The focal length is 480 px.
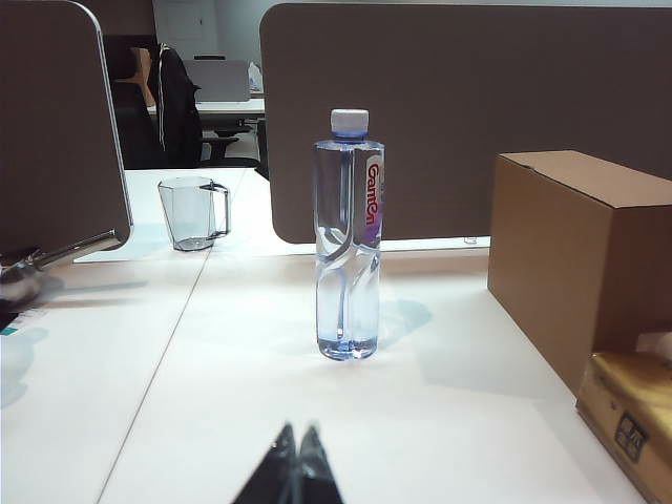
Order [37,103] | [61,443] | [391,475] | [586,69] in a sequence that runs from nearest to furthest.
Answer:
[391,475], [61,443], [37,103], [586,69]

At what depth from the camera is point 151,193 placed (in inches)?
43.85

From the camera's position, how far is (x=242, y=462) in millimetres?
346

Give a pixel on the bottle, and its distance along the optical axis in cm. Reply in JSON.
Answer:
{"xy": [349, 237], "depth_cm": 42.2}

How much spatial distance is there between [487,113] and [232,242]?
0.446 meters

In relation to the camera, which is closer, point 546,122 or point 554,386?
point 554,386

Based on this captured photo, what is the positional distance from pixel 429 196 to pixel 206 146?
293.8cm

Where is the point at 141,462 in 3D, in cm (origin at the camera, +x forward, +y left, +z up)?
(34.6, 14.7, -15.1)

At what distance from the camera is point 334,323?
458mm

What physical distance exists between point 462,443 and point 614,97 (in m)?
0.570

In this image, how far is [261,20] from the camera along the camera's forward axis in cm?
60.4

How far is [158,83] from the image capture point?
8.810ft

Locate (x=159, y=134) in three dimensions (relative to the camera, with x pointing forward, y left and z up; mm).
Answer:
(2754, 1070, 681)

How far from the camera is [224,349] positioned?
0.486 metres

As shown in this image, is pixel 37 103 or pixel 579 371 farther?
pixel 37 103

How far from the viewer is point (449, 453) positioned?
1.158ft

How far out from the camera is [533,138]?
69.6cm

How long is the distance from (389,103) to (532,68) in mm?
203
